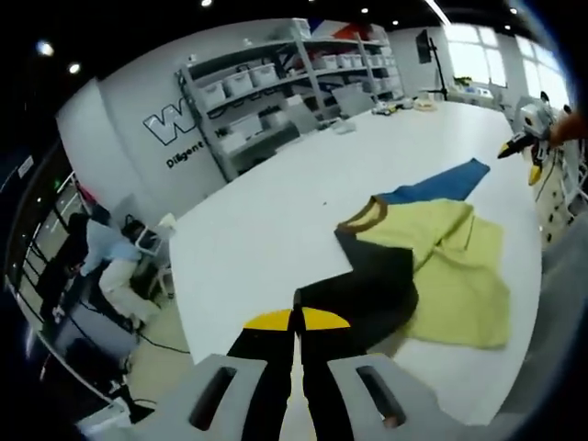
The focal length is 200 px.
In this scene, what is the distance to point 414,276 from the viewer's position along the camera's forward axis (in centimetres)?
28.0

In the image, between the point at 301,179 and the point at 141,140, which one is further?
the point at 141,140

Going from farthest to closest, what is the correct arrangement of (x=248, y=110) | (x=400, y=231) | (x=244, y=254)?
1. (x=248, y=110)
2. (x=244, y=254)
3. (x=400, y=231)

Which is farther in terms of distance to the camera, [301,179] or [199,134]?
[199,134]

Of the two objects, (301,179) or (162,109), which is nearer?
(301,179)

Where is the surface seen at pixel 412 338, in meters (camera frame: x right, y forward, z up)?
(0.165, 0.206, -0.170)

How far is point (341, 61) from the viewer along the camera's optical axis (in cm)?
231.9

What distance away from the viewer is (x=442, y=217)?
332mm

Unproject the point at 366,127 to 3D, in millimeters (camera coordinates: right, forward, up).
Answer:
(397, 1001, 541)

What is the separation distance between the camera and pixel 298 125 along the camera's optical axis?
2.05 m

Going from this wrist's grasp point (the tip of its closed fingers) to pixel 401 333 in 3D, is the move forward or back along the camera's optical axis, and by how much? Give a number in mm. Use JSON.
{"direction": "forward", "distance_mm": 94}

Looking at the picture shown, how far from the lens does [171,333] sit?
1.18m

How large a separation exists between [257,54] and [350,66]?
60.84 inches

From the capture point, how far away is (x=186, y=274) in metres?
0.49

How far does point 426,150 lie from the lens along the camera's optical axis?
1.946 feet

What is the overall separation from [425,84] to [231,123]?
4542 millimetres

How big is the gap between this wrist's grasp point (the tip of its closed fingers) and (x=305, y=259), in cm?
27.9

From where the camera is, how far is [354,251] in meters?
0.36

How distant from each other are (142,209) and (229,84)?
1692 mm

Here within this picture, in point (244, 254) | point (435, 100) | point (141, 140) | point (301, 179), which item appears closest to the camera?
point (244, 254)

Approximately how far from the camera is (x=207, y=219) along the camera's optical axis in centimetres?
71.3

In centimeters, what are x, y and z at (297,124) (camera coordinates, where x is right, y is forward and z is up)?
(-1.0, 204.6, 109.0)

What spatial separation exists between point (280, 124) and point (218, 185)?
1.14 m

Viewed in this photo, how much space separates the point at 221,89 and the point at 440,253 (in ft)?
7.33

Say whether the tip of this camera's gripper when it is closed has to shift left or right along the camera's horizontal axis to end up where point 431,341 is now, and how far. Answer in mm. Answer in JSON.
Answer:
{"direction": "right", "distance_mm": 192}

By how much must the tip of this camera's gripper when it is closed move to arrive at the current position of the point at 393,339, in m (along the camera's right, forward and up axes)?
(0.140, 0.094, -0.121)

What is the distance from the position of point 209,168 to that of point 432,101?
2628 mm
